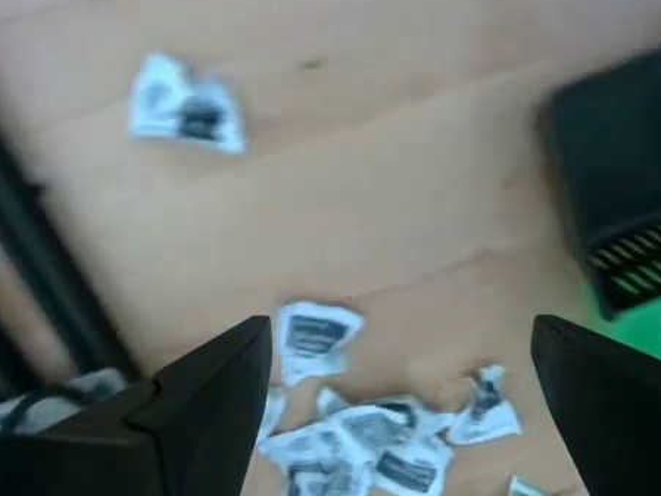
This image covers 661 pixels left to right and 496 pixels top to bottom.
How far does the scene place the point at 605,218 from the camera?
9.69 inches

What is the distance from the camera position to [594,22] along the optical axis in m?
0.21

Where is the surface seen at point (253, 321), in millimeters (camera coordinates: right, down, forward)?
(-16, 16, 103)

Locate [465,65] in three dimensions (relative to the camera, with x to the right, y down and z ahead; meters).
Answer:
(0.064, -0.086, 0.221)

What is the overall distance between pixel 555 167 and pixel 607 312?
0.07 metres

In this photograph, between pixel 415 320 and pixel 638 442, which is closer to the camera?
pixel 638 442

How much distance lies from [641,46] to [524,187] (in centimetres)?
8.5

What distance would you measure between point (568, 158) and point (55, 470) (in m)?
0.25

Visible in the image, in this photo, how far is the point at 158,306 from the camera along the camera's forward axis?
0.851 feet

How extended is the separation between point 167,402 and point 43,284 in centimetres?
20.1

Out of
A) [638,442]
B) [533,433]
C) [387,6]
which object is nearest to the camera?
[638,442]

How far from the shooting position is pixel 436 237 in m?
0.25

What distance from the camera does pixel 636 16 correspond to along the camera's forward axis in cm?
21.5

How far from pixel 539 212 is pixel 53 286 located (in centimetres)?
24.5

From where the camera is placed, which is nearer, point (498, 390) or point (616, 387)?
point (616, 387)

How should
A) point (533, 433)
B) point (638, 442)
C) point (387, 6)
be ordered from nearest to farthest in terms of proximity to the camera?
point (638, 442) → point (387, 6) → point (533, 433)

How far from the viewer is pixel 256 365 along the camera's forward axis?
0.10 meters

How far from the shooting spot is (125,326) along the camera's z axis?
262 mm

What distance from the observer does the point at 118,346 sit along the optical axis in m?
0.26

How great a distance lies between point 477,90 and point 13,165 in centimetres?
21.9

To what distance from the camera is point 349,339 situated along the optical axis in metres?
0.27

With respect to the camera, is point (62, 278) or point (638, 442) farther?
point (62, 278)

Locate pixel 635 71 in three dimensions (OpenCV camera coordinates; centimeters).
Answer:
(14.7, -8.6, 22.1)
